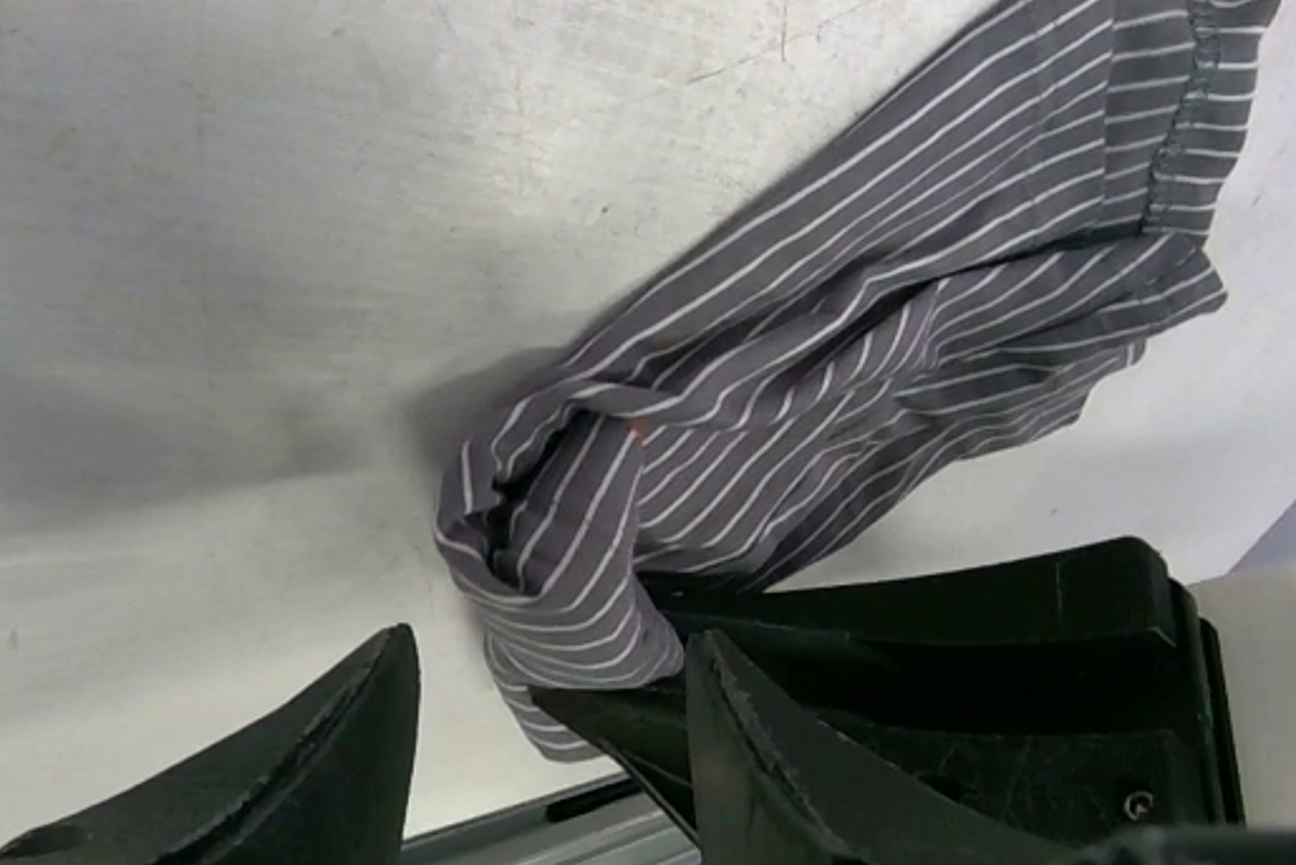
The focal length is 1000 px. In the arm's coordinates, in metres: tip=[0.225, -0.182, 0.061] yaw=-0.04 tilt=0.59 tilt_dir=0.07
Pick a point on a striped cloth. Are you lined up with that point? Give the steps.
Striped cloth: pixel (916, 308)
Where the gripper would land: (451, 510)
Gap right in the image ≈ 0.115 m
Gap up in the image ≈ -0.005 m (measured in the arm's xy plane; from this camera angle, the point appears above the landing spot)
Image right, in the arm's axes = (cos(yaw), sin(yaw)) = (cos(-0.04), sin(-0.04)) = (0.999, -0.040)
Image up, in the arm's axes = (-sin(yaw), cos(yaw)) = (0.040, 0.999)
Move = gap right · image right + gap up · image up = 0.115 · (0.999, -0.040) + (-0.005) · (0.040, 0.999) = (0.115, -0.010) m
Goal = tip + move = (0.225, -0.182) + (0.115, -0.010) = (0.340, -0.192) m
Length of the move = √(0.115² + (-0.010)²) = 0.115 m
Lined up (within 0.02 m)? 0.115 ≥ 0.02, so no
